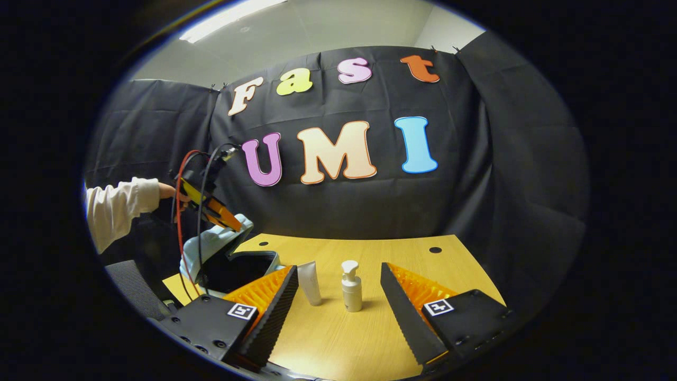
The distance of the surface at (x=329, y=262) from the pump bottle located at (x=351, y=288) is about 331 mm.
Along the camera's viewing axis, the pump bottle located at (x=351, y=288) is 322 mm out.
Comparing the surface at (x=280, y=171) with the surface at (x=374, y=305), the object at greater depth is the surface at (x=280, y=171).
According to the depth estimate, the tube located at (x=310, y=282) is 367 mm from the camera.
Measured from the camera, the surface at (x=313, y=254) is 720 mm away.
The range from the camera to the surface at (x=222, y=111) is 977 mm.
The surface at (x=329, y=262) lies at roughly 639 mm from the camera.
